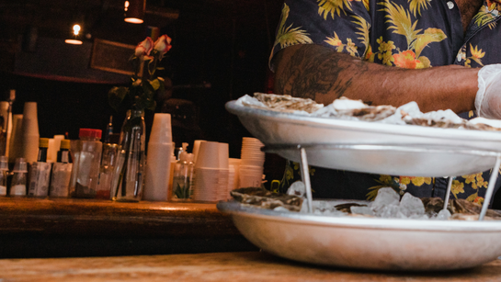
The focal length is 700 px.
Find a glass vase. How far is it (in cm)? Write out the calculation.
Position in the image: (130, 160)
Edge pixels: (125, 201), (136, 110)
Apparent size = sqrt((136 - 125)^2 + (201 - 110)^2) = 92 px
Real size ≈ 22.5 cm
Distance = focal length * real size / apparent size = 700 * 22.5 / 92 = 171.2 cm
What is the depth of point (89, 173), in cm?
180.2
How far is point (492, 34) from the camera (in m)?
1.15
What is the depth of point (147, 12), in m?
2.46
